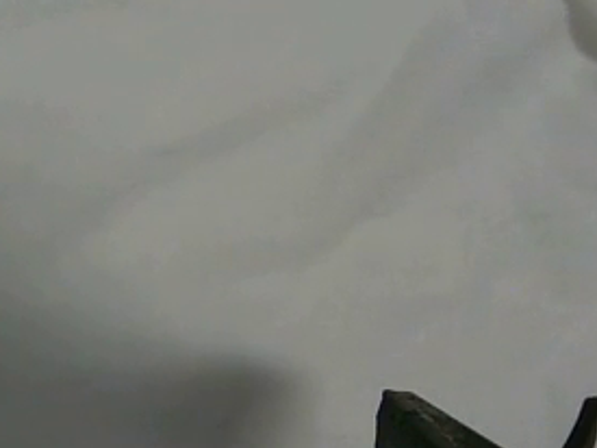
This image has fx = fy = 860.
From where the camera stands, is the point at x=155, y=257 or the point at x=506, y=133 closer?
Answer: the point at x=155, y=257
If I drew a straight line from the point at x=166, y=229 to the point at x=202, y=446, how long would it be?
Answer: 47 mm
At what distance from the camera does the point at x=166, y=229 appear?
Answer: 163 mm
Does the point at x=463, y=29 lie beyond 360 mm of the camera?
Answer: no
